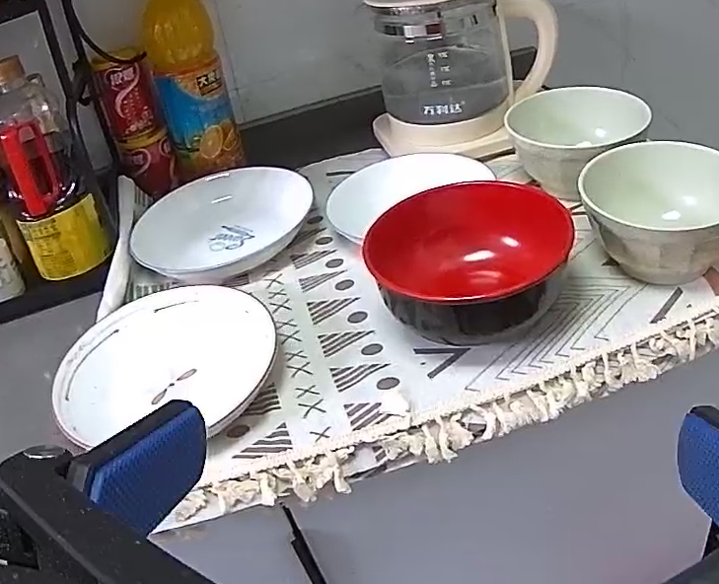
From this vantage point, how far off is the spot at pixel <481, 235> (cm)? Round it.
Roughly 62 centimetres
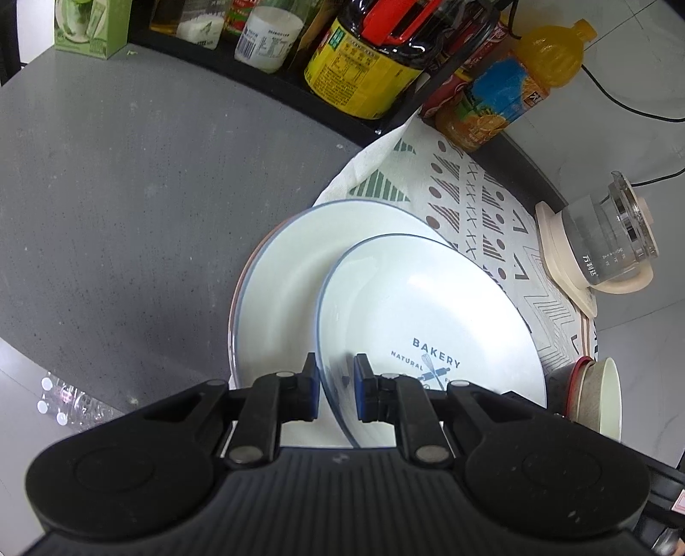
From this vantage point, how far off is the spot at pixel <246, 110> (cm)? Round it.
Roughly 25 centimetres
